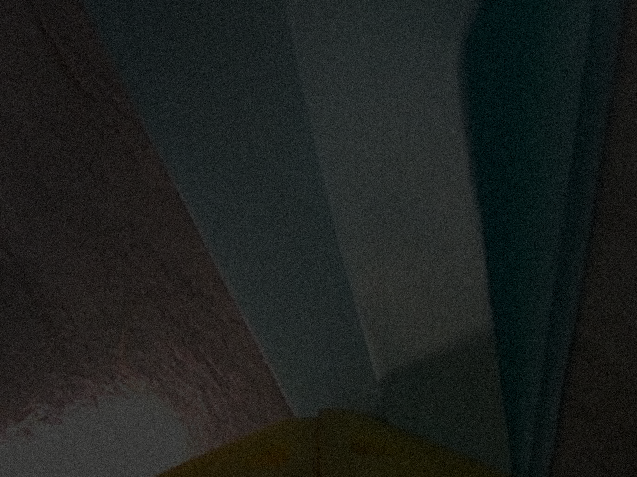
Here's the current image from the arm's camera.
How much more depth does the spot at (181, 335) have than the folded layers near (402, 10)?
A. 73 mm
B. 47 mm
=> B
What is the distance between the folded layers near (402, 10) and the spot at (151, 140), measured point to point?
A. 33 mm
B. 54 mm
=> B
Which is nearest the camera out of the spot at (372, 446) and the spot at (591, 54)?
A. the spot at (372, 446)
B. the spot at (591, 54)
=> B
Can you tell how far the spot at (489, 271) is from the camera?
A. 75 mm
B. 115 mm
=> A
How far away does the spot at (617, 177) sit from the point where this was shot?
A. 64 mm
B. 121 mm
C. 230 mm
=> A
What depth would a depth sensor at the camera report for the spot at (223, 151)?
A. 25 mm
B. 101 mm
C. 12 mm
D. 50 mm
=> B
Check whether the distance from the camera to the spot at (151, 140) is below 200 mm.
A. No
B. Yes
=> B
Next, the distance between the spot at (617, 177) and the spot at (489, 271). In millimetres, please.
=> 17 mm
